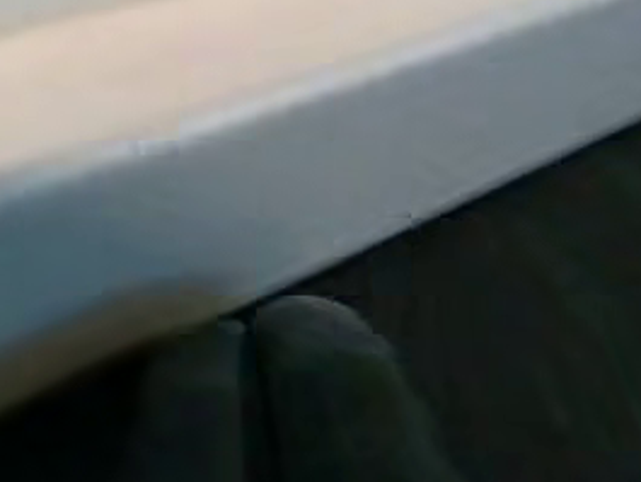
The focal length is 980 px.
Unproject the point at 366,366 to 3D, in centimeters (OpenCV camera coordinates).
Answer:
(0.3, 1.0, 7.9)

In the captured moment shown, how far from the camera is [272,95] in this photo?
85 mm

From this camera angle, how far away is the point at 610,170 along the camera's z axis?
16.9 cm

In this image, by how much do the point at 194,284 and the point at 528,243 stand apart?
68 mm

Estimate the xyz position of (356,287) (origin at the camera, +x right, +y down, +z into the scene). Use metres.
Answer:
(0.004, 0.006, 0.130)

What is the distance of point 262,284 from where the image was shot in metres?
0.11

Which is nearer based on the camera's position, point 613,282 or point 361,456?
point 361,456

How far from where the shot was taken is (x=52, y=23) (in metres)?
0.15

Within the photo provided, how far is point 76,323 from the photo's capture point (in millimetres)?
87

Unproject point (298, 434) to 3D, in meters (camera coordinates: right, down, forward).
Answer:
(-0.002, 0.014, 0.071)

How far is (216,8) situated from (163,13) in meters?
0.01

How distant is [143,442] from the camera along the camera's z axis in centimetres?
7.1

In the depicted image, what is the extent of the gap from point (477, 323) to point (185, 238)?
0.06 metres

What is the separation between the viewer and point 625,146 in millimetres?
176

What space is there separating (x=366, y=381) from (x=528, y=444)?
5.5cm

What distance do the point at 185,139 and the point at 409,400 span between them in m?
0.03

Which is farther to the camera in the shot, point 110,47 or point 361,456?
point 110,47

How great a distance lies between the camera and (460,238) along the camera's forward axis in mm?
144

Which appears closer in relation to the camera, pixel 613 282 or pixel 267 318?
pixel 267 318

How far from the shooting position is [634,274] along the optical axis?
0.15 m
